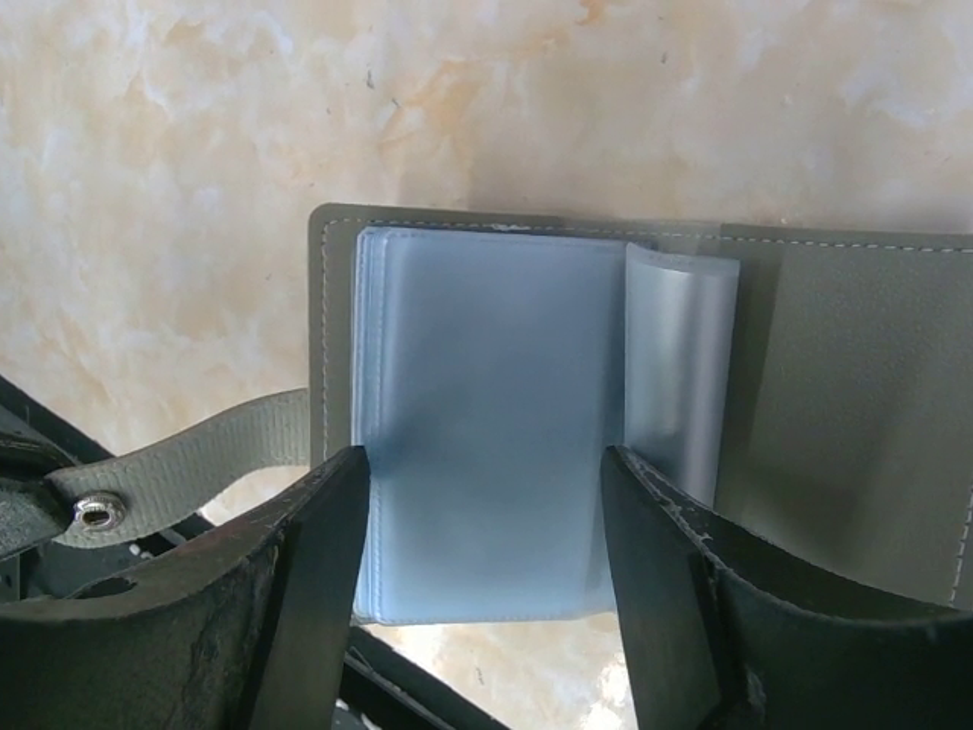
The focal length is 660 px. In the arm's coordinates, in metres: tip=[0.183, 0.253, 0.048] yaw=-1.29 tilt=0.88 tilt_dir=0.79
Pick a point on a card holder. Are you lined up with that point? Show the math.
Card holder: at (876, 396)
Spot straight below the gripper: (489, 458)
Gap right in the image ≈ 0.076 m
Gap up in the image ≈ 0.019 m
Image right, in the arm's axes = (cos(yaw), sin(yaw)) = (cos(-1.29), sin(-1.29)) = (0.277, -0.961)
Image up, in the arm's axes = (-sin(yaw), cos(yaw)) = (0.961, 0.277)
Move = gap right × image right + gap up × image up = 0.076 × (0.277, -0.961) + 0.019 × (0.961, 0.277) = (0.039, -0.068) m
Goal = tip + move = (0.183, 0.253) + (0.039, -0.068) = (0.222, 0.185) m
Length of the move = √(0.039² + (-0.068)²) = 0.078 m
Lined up (within 0.02 m)? 0.078 ≥ 0.02, so no
